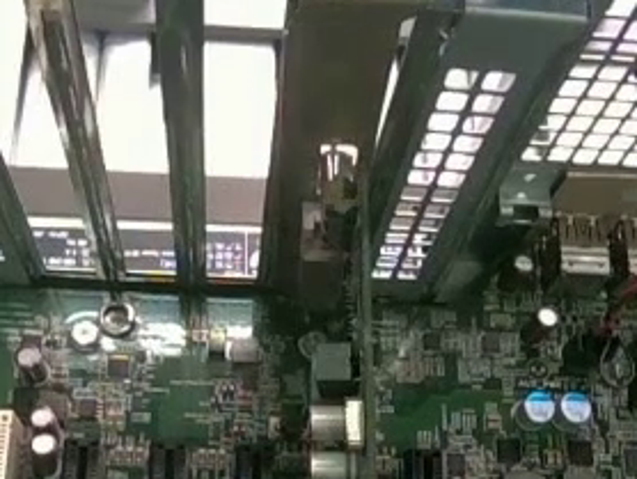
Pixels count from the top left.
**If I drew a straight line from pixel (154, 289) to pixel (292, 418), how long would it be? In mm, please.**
49 millimeters

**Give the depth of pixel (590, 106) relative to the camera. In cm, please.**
20.2 centimeters

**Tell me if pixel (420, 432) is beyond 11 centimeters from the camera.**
yes

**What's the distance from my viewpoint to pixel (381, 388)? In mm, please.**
231 millimeters

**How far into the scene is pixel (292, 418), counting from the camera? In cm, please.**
22.4 centimeters

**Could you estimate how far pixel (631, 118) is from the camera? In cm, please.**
20.5 centimeters

